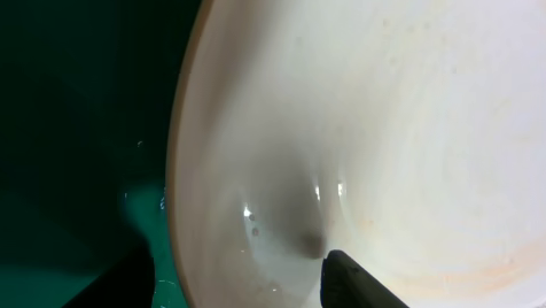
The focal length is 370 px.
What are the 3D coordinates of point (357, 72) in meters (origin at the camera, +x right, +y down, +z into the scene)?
(0.020, -0.020, 0.091)

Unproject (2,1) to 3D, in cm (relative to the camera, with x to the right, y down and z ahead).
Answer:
(-5.1, -2.9, 6.4)

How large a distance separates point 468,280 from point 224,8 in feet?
0.403

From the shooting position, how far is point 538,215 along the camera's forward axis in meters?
0.131

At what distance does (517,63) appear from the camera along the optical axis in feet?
0.340

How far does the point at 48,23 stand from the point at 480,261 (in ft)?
0.475

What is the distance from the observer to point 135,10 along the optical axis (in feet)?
0.233

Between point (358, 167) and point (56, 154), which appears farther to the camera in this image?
point (358, 167)

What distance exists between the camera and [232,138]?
8.8cm

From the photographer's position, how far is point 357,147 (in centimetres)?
9.9

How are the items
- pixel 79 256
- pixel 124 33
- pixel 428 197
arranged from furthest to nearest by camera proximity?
1. pixel 428 197
2. pixel 79 256
3. pixel 124 33

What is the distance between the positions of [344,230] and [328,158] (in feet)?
0.080

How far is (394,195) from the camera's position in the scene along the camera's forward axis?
0.110m

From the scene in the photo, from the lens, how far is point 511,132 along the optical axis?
0.113 m

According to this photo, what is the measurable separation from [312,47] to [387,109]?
27 mm

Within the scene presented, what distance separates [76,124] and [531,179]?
13.2cm

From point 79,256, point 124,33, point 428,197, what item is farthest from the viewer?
point 428,197

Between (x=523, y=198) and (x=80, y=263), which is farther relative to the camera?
(x=523, y=198)

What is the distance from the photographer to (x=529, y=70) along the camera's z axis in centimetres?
10.5

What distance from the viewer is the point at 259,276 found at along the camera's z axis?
10.7 centimetres

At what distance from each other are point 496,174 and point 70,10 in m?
0.123

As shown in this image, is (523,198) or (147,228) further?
(523,198)

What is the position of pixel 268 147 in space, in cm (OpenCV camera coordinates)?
(-0.1, -0.2, 9.2)
